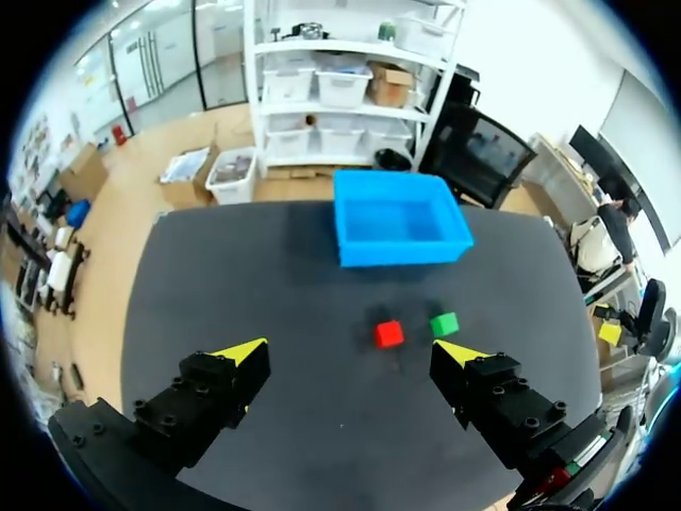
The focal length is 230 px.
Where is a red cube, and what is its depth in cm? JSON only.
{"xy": [389, 334], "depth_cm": 29.2}
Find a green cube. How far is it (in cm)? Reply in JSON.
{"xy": [444, 323], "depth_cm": 31.0}
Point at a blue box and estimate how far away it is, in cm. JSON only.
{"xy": [408, 252], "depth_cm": 34.5}
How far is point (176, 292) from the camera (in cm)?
29.3
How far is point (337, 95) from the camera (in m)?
0.984
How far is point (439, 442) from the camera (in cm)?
23.7
